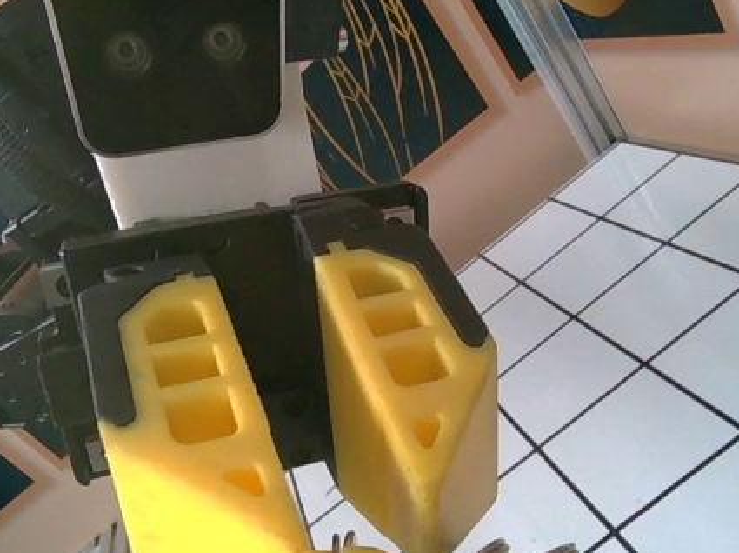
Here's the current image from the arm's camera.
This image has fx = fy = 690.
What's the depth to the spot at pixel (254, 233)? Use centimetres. 15.6 cm
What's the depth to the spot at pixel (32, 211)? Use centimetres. 22.6 cm
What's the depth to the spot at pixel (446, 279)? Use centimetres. 13.9 cm
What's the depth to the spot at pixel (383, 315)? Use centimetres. 13.0 cm
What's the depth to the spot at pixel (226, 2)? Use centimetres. 13.7 cm
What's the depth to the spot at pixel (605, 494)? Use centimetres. 44.6 cm
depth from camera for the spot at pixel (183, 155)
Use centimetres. 15.5 cm
